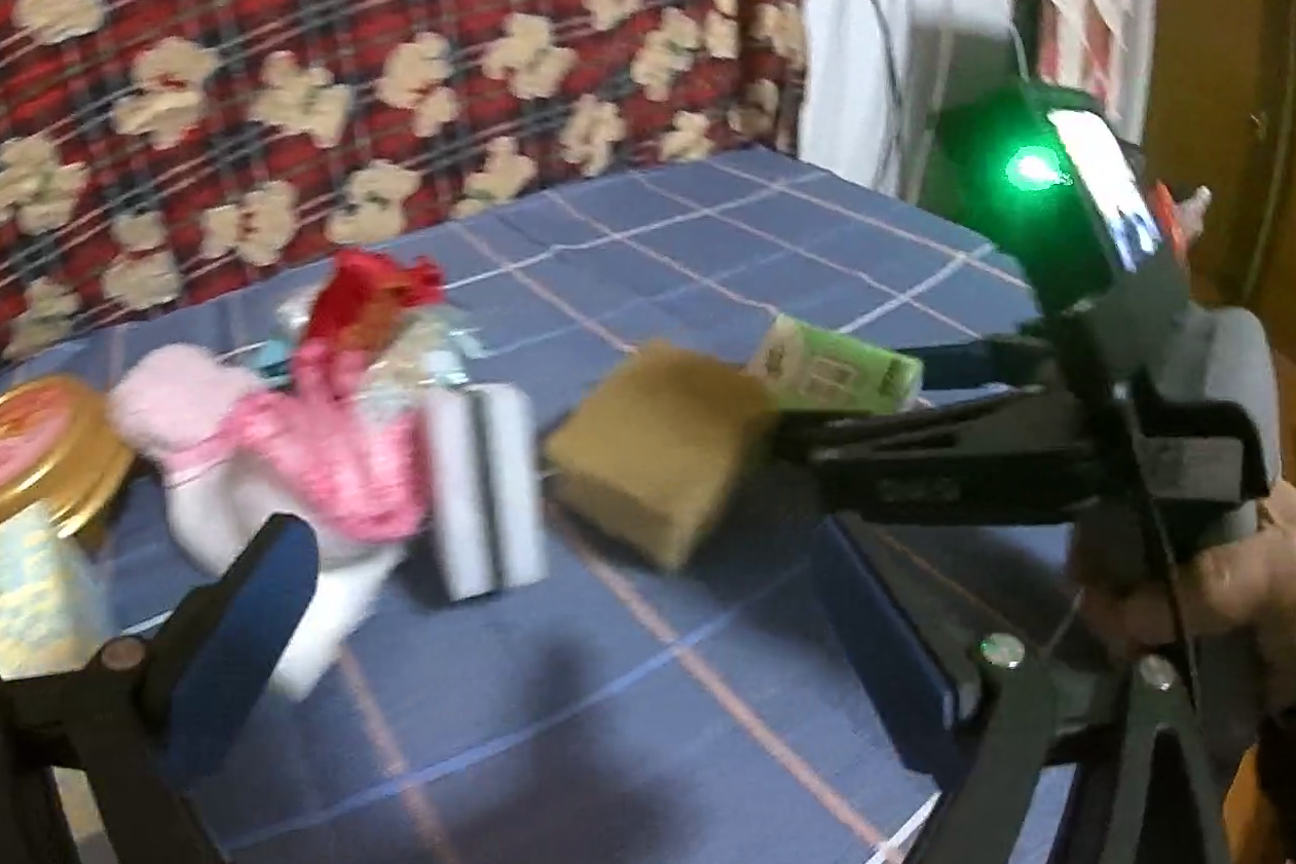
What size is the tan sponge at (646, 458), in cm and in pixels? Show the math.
True size ≈ 7.2 cm
Endpoints: (598, 528), (718, 357)
Apparent size = sqrt((718 - 598)^2 + (528 - 357)^2) = 209 px
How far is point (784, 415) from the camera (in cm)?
21.1
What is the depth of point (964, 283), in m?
0.367
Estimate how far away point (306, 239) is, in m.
0.444
